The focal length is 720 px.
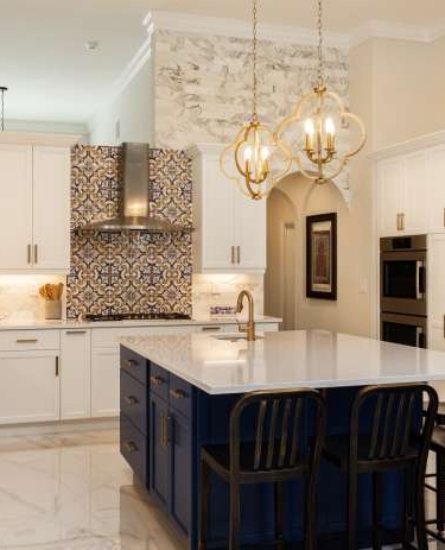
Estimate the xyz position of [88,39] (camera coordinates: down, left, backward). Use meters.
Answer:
(-2.37, 1.35, -7.19)

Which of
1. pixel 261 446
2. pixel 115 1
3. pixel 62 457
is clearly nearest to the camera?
pixel 261 446

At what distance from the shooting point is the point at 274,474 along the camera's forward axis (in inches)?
109

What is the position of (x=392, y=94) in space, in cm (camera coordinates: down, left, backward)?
(-174, -163, -691)

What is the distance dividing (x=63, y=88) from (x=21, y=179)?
354 cm

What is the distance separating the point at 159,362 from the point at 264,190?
3.39 metres

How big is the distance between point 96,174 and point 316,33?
2591 millimetres

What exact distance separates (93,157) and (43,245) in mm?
917

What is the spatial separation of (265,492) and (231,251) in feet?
11.4

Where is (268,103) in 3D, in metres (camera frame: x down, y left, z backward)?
(-1.65, -0.45, -6.91)

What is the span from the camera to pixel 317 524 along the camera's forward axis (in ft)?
10.5

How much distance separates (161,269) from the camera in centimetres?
662

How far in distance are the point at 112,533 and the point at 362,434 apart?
139 cm

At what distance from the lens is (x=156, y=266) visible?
6.60 metres

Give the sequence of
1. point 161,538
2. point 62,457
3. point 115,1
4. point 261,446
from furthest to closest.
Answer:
point 115,1 > point 62,457 > point 161,538 > point 261,446

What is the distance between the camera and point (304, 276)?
8.23 metres

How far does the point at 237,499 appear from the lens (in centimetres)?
274

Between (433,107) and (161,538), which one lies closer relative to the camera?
(161,538)

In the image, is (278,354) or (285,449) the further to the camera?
(278,354)

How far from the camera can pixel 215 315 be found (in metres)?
6.63

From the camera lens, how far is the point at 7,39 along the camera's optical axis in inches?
283

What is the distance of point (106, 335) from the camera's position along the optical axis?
597cm
